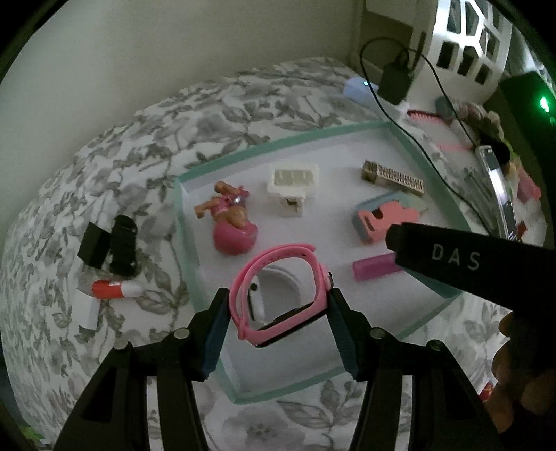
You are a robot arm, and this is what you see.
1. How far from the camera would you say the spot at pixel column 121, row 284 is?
18.4 centimetres or so.
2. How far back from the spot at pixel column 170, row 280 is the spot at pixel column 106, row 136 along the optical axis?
That's about 12.4 centimetres.
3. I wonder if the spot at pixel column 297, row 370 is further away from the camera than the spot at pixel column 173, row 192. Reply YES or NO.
NO
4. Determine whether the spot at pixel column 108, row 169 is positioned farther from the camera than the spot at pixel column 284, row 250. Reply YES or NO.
YES
